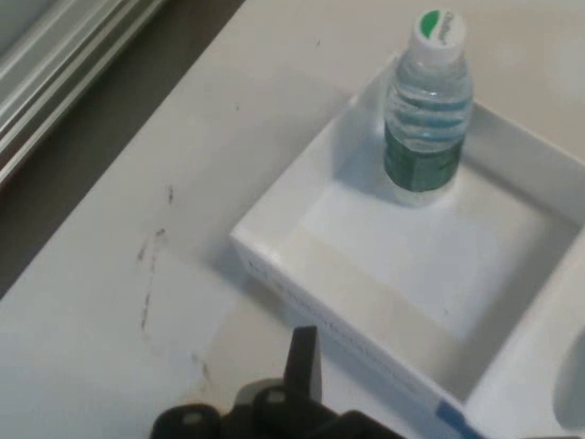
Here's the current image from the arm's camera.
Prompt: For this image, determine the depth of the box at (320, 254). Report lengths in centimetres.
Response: 52

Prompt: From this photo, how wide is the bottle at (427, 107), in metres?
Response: 0.06

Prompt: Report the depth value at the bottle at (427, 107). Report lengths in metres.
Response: 0.42

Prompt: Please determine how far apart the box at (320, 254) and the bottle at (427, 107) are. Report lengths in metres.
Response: 0.16

